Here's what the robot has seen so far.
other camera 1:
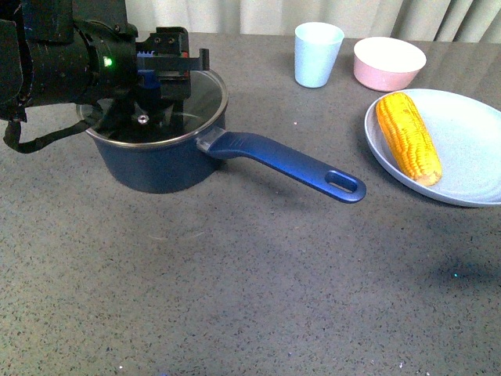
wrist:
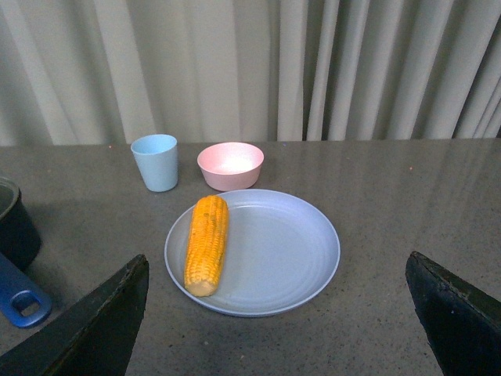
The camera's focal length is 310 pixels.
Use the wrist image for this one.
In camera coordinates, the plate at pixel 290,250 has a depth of 42 cm.
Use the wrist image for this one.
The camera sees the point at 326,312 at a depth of 35 cm.
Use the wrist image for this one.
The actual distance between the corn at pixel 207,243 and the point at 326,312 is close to 16 cm.
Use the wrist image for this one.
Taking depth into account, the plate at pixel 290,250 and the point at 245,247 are 6 cm apart.
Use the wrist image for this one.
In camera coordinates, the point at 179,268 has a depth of 38 cm.
